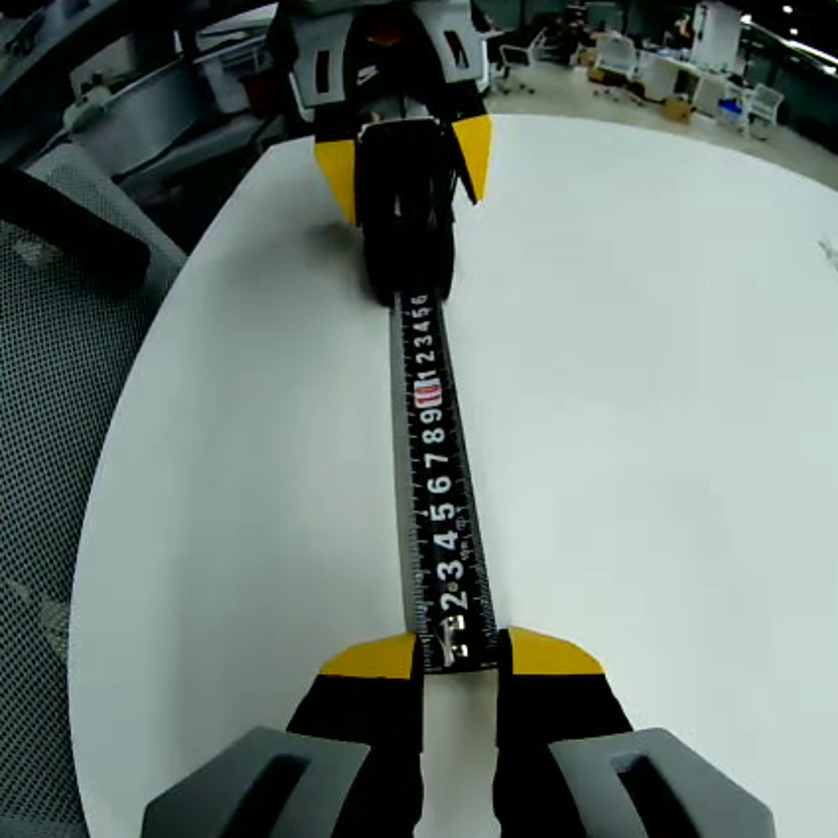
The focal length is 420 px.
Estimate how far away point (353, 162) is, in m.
0.176
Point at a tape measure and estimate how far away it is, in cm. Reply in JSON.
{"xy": [454, 624], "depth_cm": 11.5}
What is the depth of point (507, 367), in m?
0.176
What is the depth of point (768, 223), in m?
0.259
